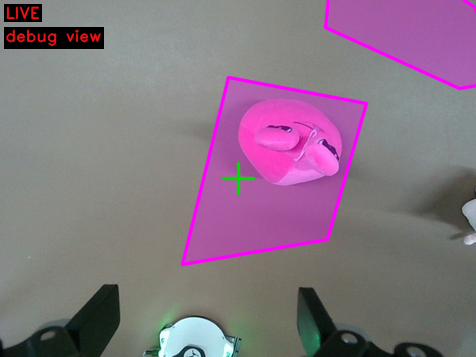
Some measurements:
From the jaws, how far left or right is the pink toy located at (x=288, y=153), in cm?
10.3 cm right
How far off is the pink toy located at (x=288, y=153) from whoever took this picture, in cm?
46.4 cm
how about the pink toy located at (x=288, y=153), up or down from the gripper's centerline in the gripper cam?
Up
